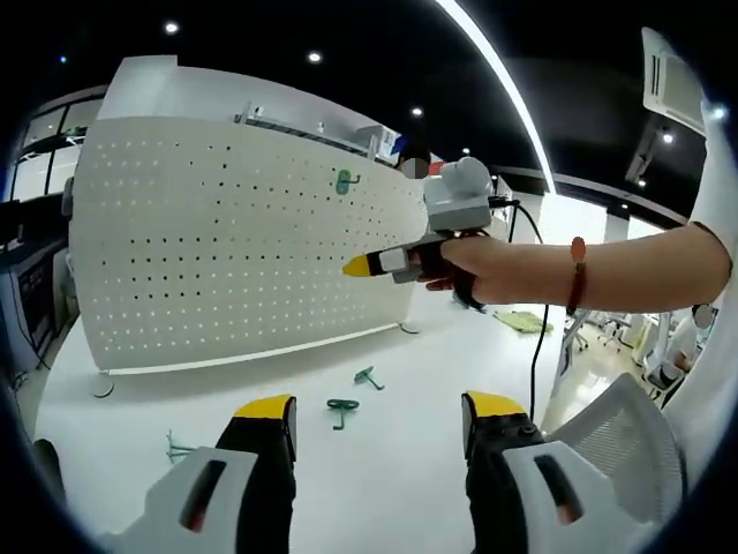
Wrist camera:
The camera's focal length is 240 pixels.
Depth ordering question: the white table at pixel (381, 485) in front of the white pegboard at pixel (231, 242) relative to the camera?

yes

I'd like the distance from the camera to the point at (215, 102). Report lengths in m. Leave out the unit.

1.61

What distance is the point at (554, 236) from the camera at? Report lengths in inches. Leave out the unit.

169

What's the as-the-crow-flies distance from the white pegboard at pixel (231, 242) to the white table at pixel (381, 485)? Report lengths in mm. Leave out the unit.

363

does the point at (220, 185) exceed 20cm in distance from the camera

yes

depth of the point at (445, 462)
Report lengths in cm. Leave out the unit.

24

